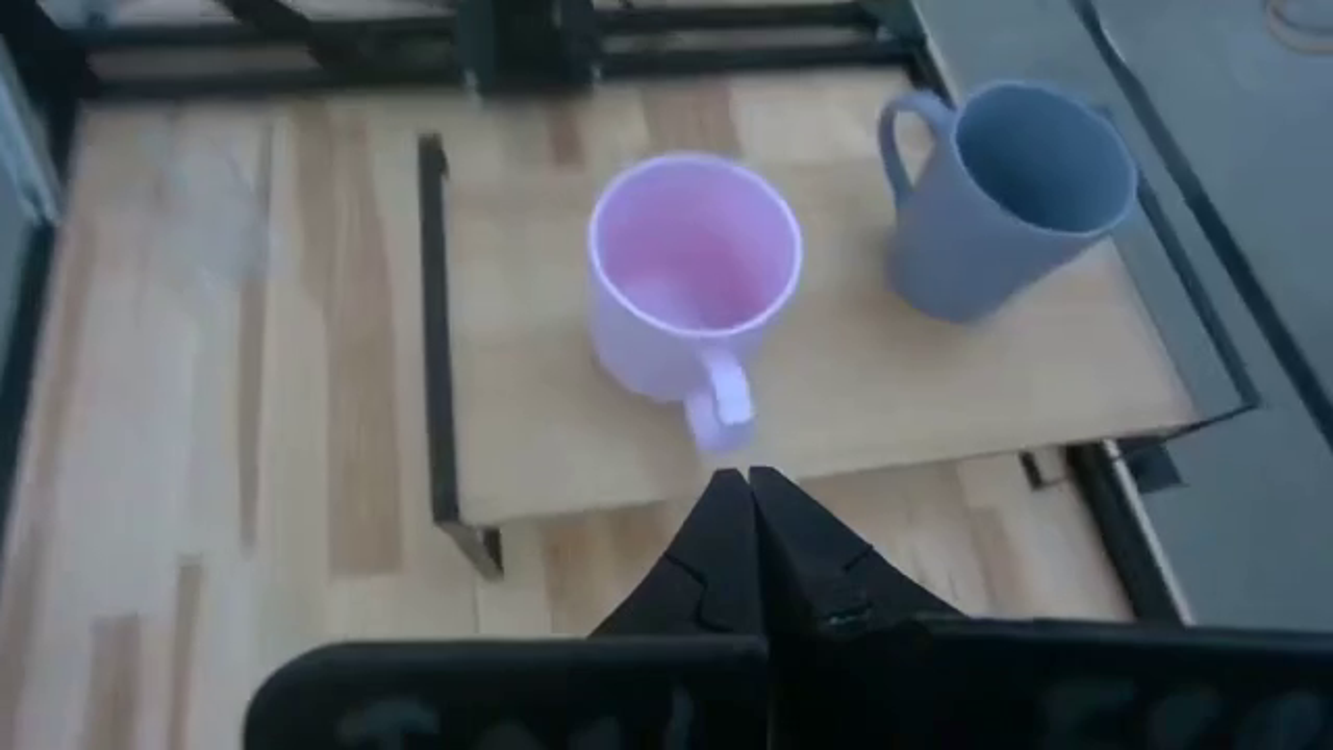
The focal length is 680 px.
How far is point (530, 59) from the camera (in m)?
0.570
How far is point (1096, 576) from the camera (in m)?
0.487
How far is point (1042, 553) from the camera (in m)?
0.489
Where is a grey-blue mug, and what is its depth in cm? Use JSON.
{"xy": [1021, 194], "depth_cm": 36.0}
